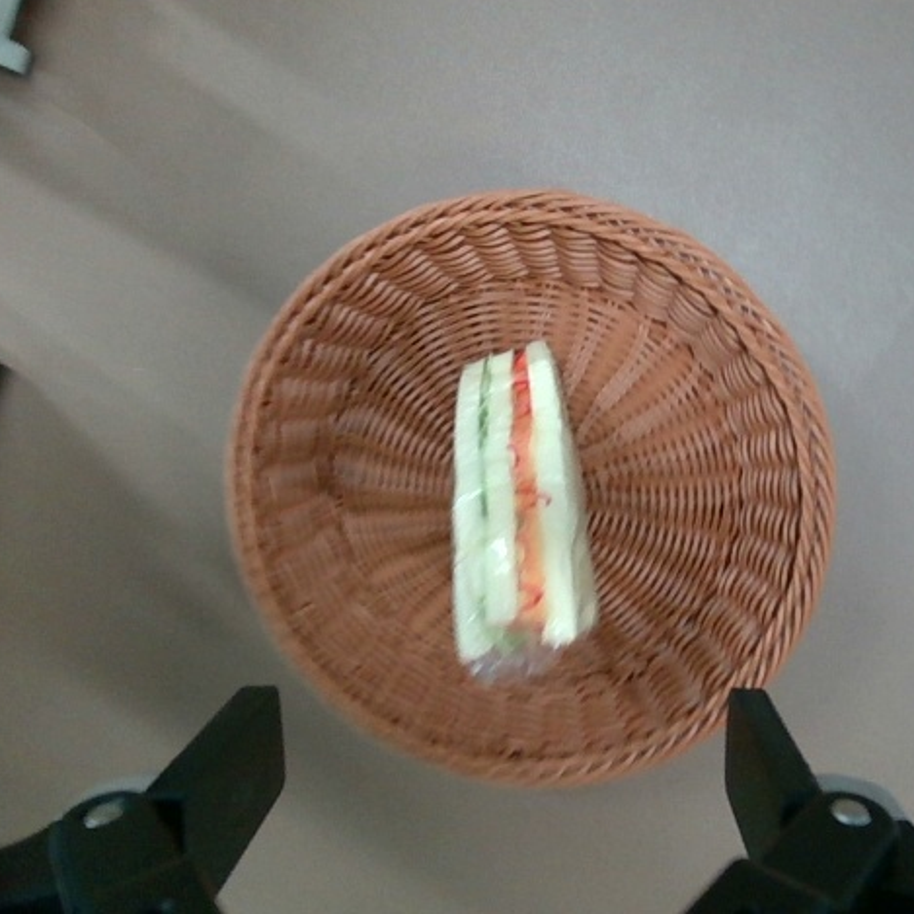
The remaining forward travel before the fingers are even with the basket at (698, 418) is 23.1 cm.
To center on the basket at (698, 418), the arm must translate right.
